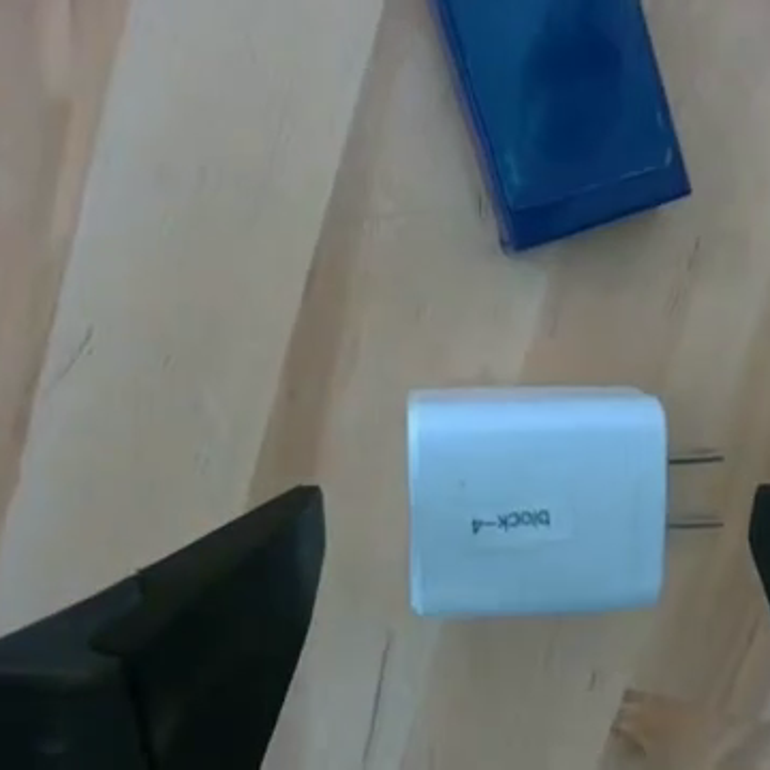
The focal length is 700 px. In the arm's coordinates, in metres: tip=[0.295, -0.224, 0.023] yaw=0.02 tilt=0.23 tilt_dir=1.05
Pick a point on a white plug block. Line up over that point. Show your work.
White plug block: pixel (535, 497)
Where the gripper would land: (537, 503)
Gap right in the picture ≈ 0.000 m
Gap up in the picture ≈ 0.001 m
Picture right, in the arm's axes = (cos(yaw), sin(yaw)) = (cos(0.02), sin(0.02)) = (1.000, 0.020)
Picture up, in the arm's axes = (-sin(yaw), cos(yaw)) = (-0.020, 1.000)
Move = gap right * picture right + gap up * picture up = 0.000 * (1.000, 0.020) + 0.001 * (-0.020, 1.000) = (0.000, 0.001) m
Goal = tip + move = (0.295, -0.224) + (0.000, 0.001) = (0.295, -0.223) m
Length of the move = sqrt(0.000^2 + 0.001^2) = 0.001 m
Lined up before the move (within 0.02 m)? 0.001 < 0.02, so yes
